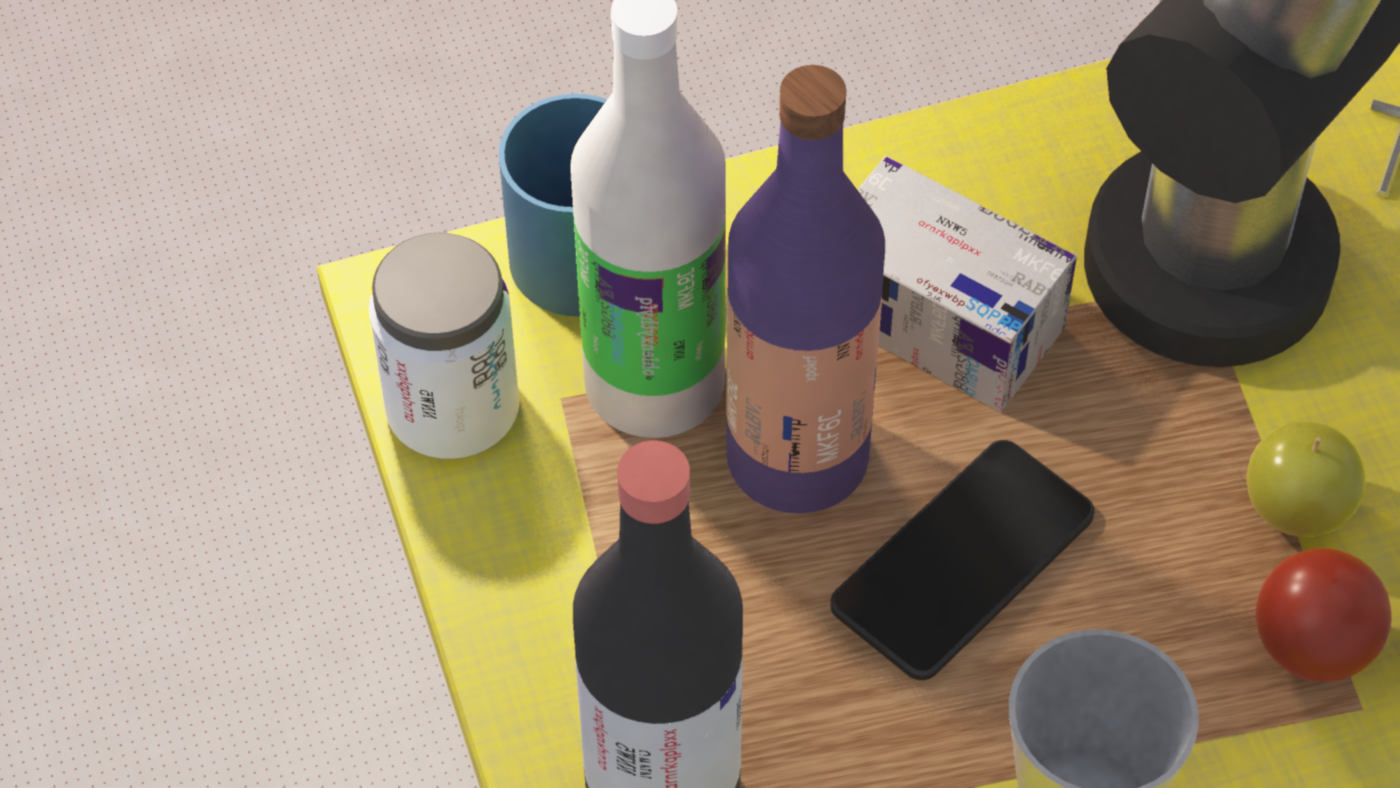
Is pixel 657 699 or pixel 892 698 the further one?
pixel 892 698

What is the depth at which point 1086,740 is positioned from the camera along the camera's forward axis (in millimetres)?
1519

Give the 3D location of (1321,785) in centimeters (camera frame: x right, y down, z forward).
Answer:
(30.8, 19.4, 151.7)

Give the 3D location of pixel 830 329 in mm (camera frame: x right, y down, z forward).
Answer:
(63, -31, 1470)

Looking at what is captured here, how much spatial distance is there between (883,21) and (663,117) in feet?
4.589

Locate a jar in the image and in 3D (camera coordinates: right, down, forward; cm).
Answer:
(444,345), at (-12.8, -2.4, 153.8)

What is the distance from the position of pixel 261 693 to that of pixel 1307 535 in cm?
109.2

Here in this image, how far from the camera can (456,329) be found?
1.533 meters

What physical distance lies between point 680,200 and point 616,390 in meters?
0.163

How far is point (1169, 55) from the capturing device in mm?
1493

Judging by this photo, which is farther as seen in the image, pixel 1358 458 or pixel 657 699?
pixel 1358 458

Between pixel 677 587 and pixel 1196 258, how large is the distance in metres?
0.441

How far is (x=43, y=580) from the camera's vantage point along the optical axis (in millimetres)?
2489

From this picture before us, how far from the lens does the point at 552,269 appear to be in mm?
1644

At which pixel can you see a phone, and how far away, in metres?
(961, 559), 1.581 metres

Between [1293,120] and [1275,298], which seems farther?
[1275,298]

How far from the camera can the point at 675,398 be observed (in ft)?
5.265

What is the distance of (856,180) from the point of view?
5.672ft

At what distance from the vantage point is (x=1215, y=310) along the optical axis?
163.5 centimetres
